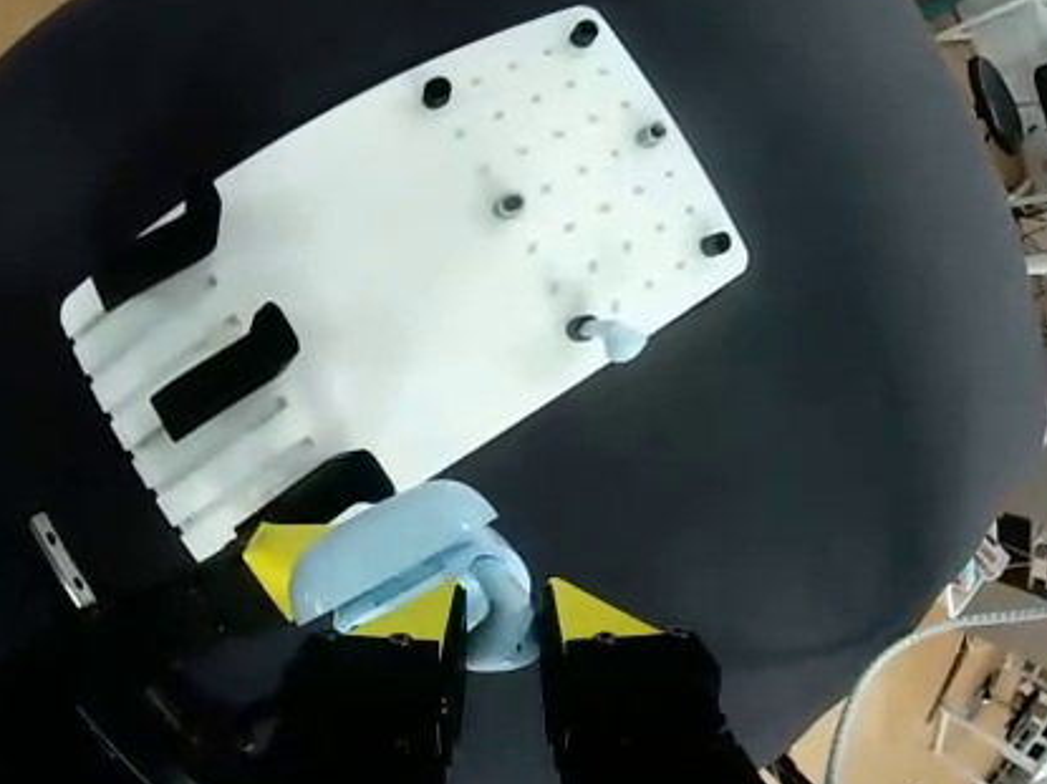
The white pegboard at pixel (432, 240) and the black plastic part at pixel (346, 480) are 102 millimeters apart.
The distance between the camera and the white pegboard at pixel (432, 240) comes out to 212 millimeters.
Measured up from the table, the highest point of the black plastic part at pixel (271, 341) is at 41 millimeters.
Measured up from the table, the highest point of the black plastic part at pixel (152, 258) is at 42 millimeters.
